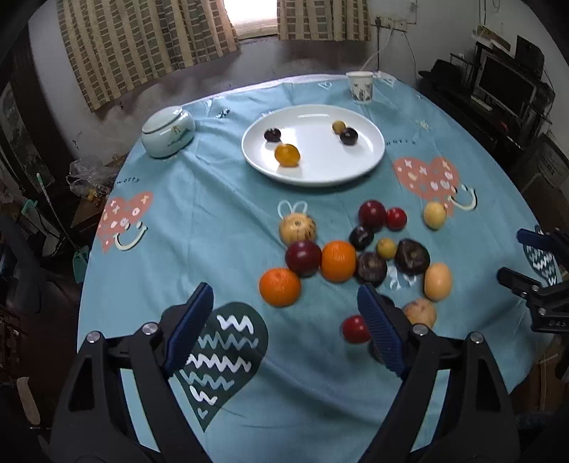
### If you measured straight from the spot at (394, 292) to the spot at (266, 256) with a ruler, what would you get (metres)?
About 0.165 metres.

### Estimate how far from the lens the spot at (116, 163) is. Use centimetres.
Close to 100.2 centimetres.

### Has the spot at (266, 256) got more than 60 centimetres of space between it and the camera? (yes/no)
no

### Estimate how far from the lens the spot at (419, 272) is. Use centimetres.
22.3 centimetres, roughly.

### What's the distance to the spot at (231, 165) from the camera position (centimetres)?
38.0 centimetres, roughly.

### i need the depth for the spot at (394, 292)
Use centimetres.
Looks like 22.7 centimetres.

